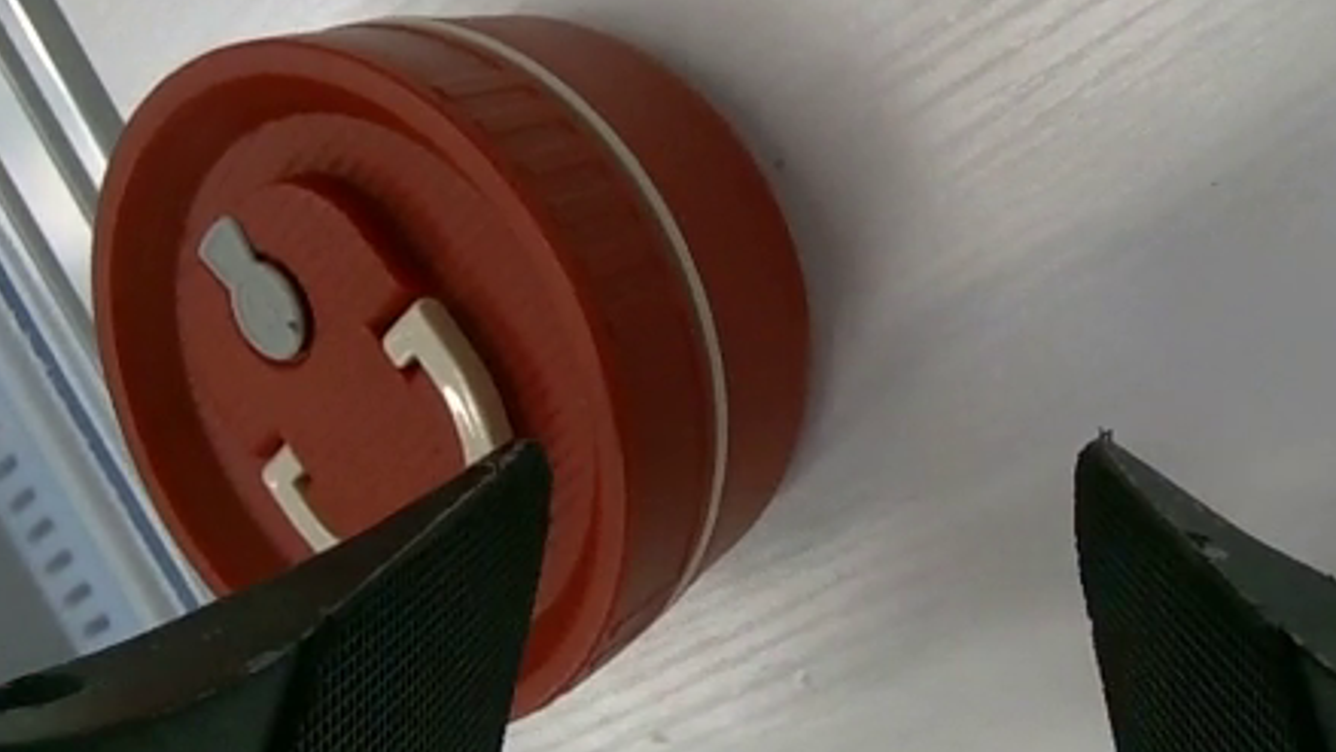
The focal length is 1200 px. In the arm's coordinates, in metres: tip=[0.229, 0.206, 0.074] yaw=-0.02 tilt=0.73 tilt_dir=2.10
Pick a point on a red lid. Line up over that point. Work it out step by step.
Red lid: pixel (397, 248)
Where the gripper would land: (964, 332)
Error right in the picture ≈ -0.070 m
Error up in the picture ≈ 0.019 m
Picture right, in the arm's axes = (cos(yaw), sin(yaw)) = (cos(-0.02), sin(-0.02)) = (1.000, -0.020)
Picture up, in the arm's axes = (-sin(yaw), cos(yaw)) = (0.020, 1.000)
Move = error right * picture right + error up * picture up = -0.070 * (1.000, -0.020) + 0.019 * (0.020, 1.000) = (-0.070, 0.020) m
Target = tip + move = (0.229, 0.206) + (-0.070, 0.020) = (0.159, 0.226) m
Length of the move = sqrt((-0.070)^2 + 0.020^2) = 0.073 m
Lined up before the move (within 0.02 m)? 0.073 >= 0.02, so no
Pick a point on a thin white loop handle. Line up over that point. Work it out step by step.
Thin white loop handle: pixel (424, 339)
Where the gripper would land: (964, 332)
Error right in the picture ≈ -0.063 m
Error up in the picture ≈ 0.007 m
Picture right, in the arm's axes = (cos(yaw), sin(yaw)) = (cos(-0.02), sin(-0.02)) = (1.000, -0.020)
Picture up, in the arm's axes = (-sin(yaw), cos(yaw)) = (0.020, 1.000)
Move = error right * picture right + error up * picture up = -0.063 * (1.000, -0.020) + 0.007 * (0.020, 1.000) = (-0.063, 0.008) m
Target = tip + move = (0.229, 0.206) + (-0.063, 0.008) = (0.166, 0.214) m
Length of the move = sqrt((-0.063)^2 + 0.008^2) = 0.064 m
Lined up before the move (within 0.02 m)? 0.064 >= 0.02, so no
